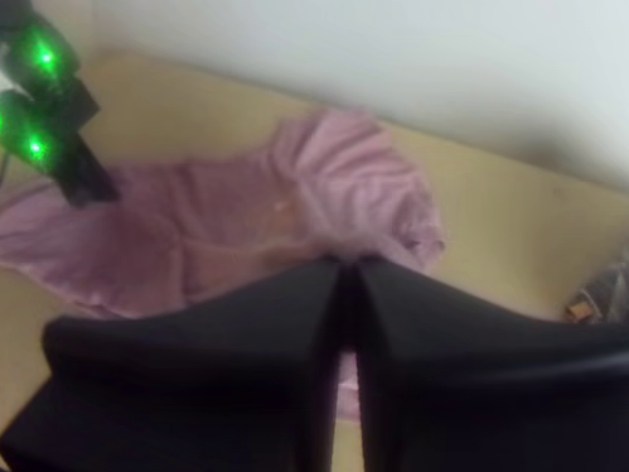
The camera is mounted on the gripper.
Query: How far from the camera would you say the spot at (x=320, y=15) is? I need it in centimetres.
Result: 68.7 cm from the camera.
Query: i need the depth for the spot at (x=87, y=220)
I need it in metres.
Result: 0.491 m, roughly.
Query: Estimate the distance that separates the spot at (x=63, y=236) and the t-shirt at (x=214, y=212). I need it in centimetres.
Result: I'd say 19.9 cm.
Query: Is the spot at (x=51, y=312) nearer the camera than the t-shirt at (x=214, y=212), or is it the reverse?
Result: The spot at (x=51, y=312), by the look of it.
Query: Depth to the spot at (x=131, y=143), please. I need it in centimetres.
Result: 60.4 cm, roughly.
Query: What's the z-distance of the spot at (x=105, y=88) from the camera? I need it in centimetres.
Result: It's about 73.6 cm away.
